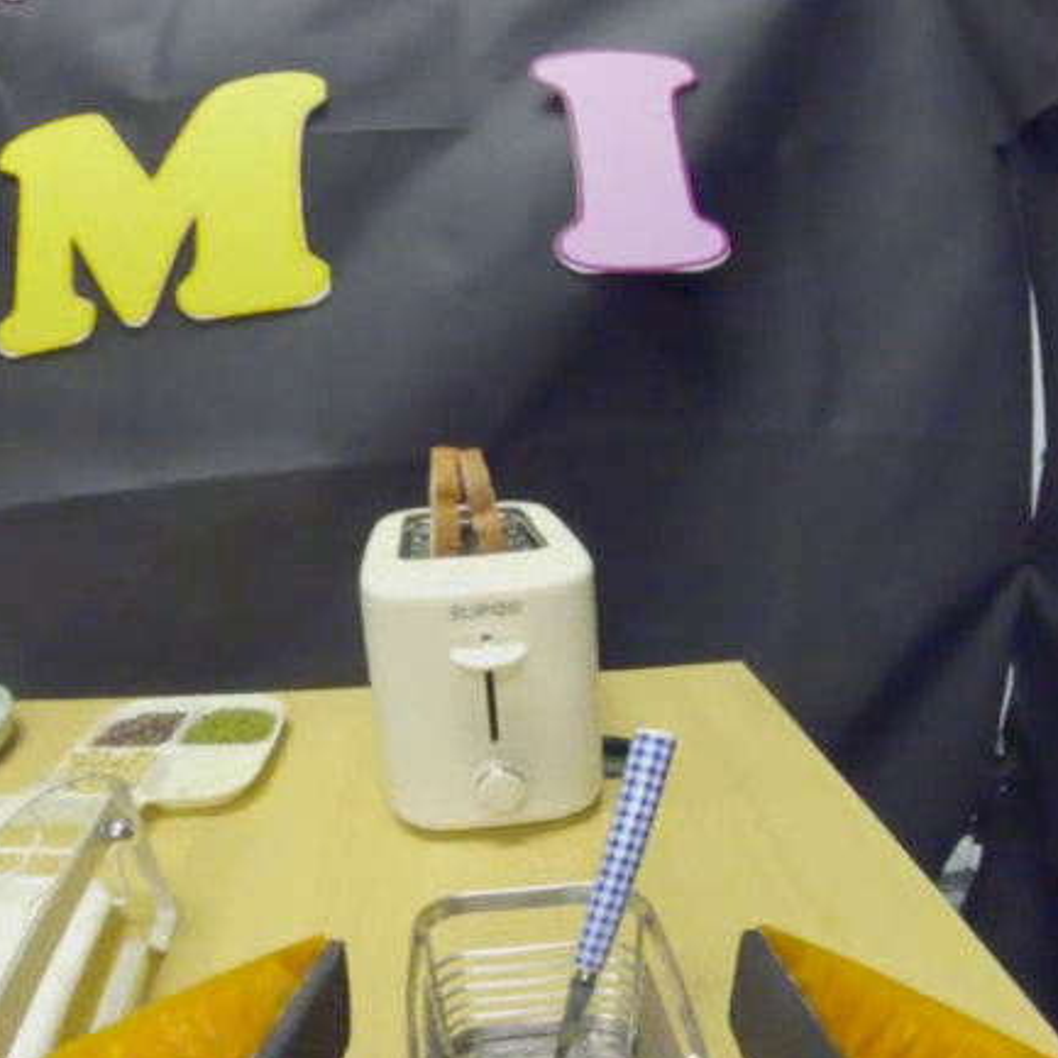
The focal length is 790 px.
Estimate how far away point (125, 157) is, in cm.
54.4
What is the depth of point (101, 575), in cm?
66.2
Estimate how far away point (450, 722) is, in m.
0.389
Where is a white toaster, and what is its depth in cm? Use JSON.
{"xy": [480, 619], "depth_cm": 37.2}
